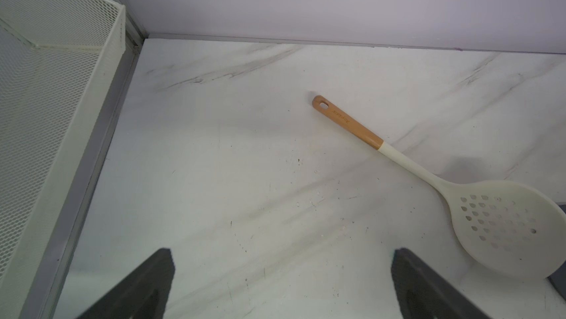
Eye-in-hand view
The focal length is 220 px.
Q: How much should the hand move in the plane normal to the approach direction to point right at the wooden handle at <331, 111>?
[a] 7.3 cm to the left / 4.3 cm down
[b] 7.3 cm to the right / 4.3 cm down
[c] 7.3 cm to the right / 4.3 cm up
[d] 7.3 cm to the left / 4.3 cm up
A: b
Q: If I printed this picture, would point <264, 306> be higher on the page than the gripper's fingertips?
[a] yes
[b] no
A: b
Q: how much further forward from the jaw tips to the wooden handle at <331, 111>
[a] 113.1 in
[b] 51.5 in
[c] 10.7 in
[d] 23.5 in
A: c
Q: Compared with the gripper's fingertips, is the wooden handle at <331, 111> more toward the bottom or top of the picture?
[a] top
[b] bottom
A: a
